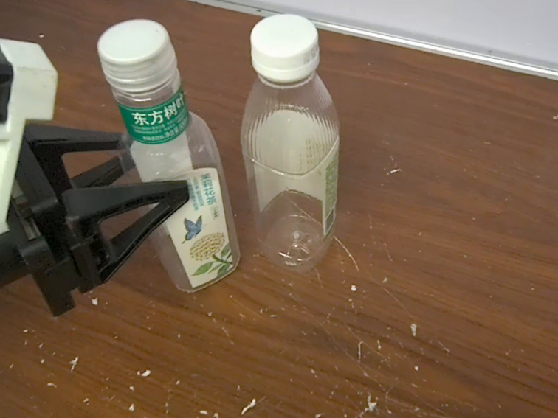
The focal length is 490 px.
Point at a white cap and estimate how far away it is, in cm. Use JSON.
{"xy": [286, 35], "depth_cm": 30.1}
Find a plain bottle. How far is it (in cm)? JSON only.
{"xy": [291, 115], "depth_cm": 31.6}
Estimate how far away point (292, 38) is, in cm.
29.8
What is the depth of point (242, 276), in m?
0.44
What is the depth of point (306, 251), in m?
0.42
